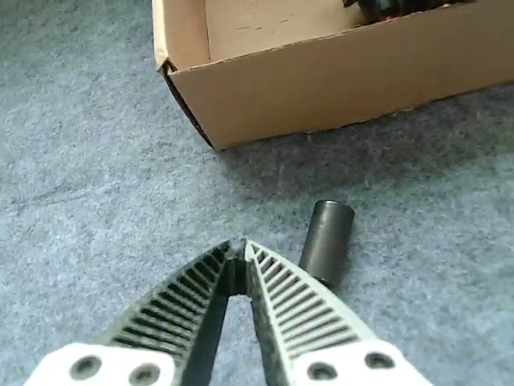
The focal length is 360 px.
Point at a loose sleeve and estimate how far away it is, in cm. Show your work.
Position in the image: (328, 239)
Endpoints: (306, 237), (347, 249)
Size in the image = √((347 − 306)² + (249 − 237)²) = 43 px
True size ≈ 1.7 cm
Depth = focal length × true size ÷ size in the image = 360 × 1.7 ÷ 43 = 14.2 cm
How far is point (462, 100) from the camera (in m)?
0.170
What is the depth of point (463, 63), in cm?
15.3
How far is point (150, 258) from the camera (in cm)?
16.3
